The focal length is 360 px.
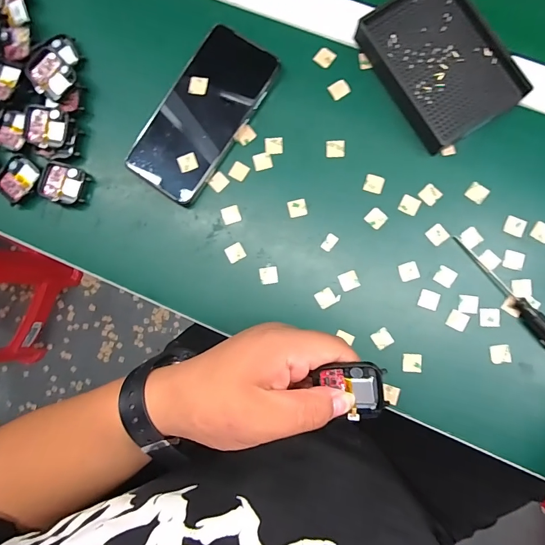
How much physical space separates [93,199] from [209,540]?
12.12 inches

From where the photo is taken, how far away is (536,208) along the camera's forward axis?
12.92 inches

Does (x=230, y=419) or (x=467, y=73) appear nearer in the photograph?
(x=230, y=419)

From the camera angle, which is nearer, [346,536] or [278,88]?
[346,536]

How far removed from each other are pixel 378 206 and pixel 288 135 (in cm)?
10.8

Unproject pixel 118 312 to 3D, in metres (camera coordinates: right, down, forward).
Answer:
(-0.463, 0.121, 1.082)

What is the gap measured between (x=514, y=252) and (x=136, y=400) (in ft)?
1.09

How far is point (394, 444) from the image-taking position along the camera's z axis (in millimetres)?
436

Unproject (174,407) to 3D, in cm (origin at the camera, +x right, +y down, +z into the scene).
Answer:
(-6.1, 8.3, 22.3)

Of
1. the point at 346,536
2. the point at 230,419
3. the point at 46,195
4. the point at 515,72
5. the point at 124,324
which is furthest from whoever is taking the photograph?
the point at 124,324

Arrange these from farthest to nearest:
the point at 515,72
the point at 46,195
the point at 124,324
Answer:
the point at 124,324, the point at 46,195, the point at 515,72

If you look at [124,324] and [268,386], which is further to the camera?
[124,324]

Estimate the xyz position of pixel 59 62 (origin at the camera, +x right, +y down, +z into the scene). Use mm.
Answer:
(-206, -203, 346)

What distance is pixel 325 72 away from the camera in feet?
1.15

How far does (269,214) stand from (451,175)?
0.17m

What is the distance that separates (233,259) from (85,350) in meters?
0.93

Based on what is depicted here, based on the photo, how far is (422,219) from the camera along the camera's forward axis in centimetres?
33.5

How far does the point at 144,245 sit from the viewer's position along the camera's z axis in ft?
1.15

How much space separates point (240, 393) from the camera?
0.22 meters

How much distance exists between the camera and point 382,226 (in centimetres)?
33.6

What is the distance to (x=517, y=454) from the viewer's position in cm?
31.7

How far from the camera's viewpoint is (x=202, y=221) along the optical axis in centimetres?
34.9

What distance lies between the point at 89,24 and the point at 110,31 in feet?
0.07
